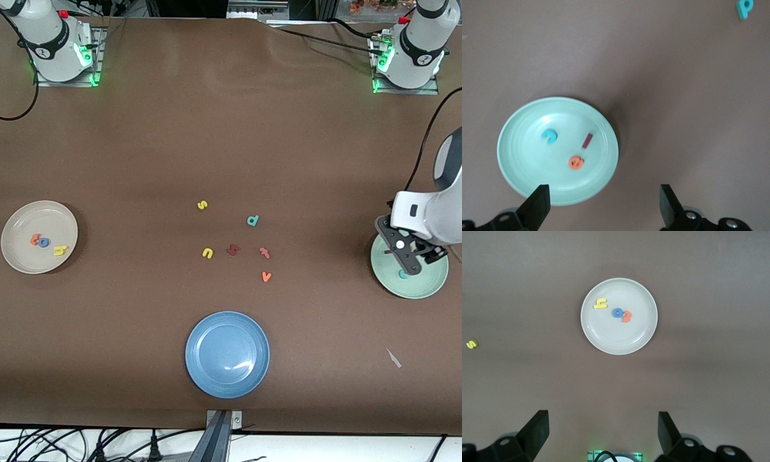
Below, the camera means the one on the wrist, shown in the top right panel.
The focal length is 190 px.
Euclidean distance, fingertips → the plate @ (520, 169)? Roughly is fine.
approx. 23 centimetres
